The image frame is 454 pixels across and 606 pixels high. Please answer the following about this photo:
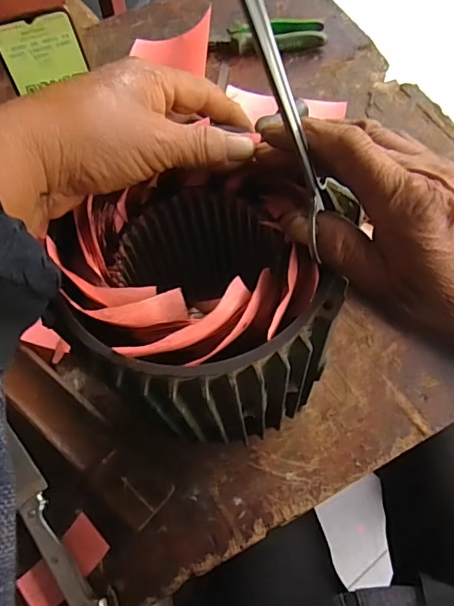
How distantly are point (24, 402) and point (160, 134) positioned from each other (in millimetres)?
324

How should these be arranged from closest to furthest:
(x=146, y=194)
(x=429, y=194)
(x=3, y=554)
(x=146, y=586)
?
(x=3, y=554) → (x=429, y=194) → (x=146, y=194) → (x=146, y=586)

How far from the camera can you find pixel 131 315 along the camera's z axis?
9.91 inches

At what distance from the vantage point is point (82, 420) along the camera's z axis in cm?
46.1

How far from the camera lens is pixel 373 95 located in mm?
624

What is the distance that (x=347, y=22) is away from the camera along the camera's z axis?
26.50 inches

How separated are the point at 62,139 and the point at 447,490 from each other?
486 millimetres

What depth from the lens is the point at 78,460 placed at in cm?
44.6

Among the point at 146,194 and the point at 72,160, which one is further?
the point at 146,194

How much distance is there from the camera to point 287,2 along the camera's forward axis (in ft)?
2.32

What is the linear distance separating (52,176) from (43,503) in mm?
328

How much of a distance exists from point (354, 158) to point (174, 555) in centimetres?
36.4

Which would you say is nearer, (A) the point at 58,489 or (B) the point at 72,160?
(B) the point at 72,160

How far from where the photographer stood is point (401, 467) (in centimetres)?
53.2

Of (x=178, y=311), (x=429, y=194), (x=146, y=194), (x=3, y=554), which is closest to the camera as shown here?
(x=3, y=554)

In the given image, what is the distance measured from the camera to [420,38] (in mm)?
2232

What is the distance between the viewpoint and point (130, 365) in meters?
0.24

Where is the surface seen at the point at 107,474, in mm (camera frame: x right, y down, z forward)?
(-108, 155, 442)

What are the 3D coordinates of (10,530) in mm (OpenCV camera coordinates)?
(-88, 92, 199)

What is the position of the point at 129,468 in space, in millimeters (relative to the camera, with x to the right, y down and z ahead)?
(-89, 150, 443)

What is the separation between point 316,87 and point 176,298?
0.50 metres

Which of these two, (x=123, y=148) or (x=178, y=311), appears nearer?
(x=123, y=148)

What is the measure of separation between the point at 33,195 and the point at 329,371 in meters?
0.34
